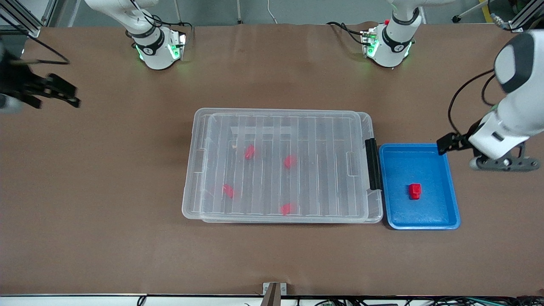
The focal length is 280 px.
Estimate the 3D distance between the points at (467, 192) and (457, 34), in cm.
78.8
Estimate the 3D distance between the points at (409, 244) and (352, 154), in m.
0.401
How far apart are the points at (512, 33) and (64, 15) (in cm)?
331.8
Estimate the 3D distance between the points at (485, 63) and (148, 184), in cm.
158.0
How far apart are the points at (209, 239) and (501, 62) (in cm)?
96.8
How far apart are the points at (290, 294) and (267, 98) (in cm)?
78.4
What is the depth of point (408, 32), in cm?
109.4
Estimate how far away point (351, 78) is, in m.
1.269
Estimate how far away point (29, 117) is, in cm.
121.8
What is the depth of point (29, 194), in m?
1.092
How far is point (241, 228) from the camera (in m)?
1.045
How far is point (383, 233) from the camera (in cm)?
102.8
